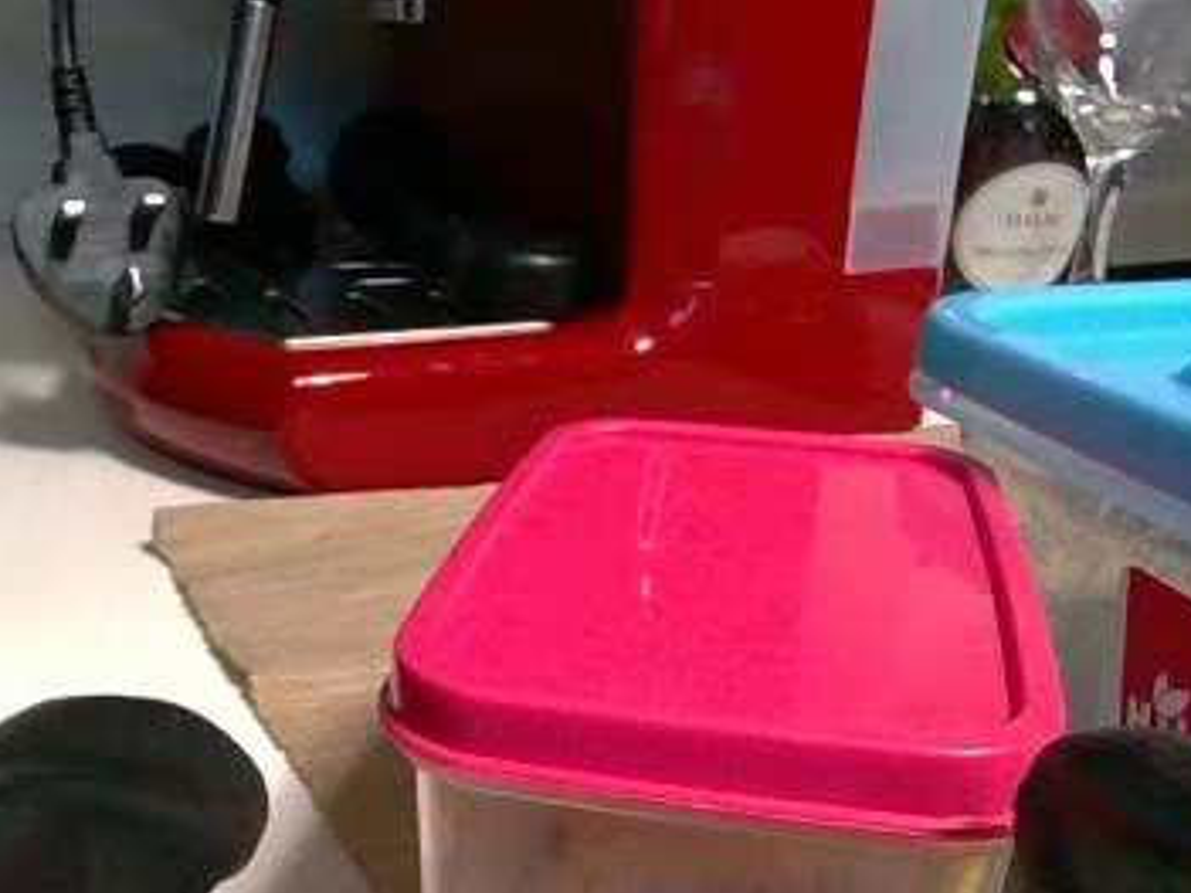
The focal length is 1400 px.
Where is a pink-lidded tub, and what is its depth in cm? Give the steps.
Position in the image: (721, 823)
Edges: (406, 756), (998, 892)
Span in the image = sqrt((998 - 406)^2 + (892 - 756)^2) = 607 px
True span: about 5.5 cm
Distance = focal length * true span / span in the image = 1400 * 5.5 / 607 = 12.7 cm
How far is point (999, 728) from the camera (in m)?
0.123
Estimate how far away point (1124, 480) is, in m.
0.158
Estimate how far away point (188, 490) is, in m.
0.380
